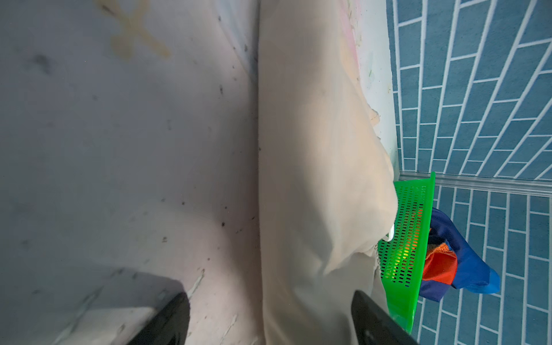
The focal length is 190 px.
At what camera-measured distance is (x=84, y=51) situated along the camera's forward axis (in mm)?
61

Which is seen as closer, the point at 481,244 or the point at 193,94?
the point at 193,94

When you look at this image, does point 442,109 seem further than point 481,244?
No

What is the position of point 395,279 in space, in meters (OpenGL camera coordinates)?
(0.279, -0.190, -0.425)

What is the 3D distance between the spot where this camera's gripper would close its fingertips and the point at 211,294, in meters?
0.037

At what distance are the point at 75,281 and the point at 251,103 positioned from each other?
0.107 m

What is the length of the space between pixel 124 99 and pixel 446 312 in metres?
0.920

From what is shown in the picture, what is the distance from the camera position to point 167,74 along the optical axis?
0.262ft

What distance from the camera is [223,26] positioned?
0.314 ft

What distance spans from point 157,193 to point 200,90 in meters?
0.048

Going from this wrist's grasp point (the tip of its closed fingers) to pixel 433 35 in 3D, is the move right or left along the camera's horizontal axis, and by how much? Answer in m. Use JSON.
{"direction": "right", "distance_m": 0.299}

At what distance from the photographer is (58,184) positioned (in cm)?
6.0

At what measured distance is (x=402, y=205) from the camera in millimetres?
512

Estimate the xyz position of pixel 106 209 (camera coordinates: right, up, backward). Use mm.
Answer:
(-59, -7, -70)

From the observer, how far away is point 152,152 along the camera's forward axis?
0.260ft

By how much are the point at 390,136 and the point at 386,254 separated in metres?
0.283

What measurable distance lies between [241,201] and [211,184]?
0.080 feet

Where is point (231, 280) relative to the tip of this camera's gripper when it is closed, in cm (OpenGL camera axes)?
(-2.3, -0.4, -2.8)

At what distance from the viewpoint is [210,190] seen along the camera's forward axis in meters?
0.102

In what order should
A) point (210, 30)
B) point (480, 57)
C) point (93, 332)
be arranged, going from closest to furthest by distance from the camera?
point (93, 332) < point (210, 30) < point (480, 57)

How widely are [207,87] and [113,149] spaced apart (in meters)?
0.048

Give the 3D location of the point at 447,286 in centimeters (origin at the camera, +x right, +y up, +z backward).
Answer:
(42.0, -21.6, -45.2)

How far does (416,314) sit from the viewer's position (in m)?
0.655

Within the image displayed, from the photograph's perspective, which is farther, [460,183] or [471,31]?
[460,183]

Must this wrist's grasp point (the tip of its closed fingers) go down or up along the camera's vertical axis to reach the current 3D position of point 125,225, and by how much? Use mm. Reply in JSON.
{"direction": "up", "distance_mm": 37}

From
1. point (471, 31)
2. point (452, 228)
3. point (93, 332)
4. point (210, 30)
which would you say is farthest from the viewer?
point (452, 228)

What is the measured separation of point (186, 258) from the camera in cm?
9.6
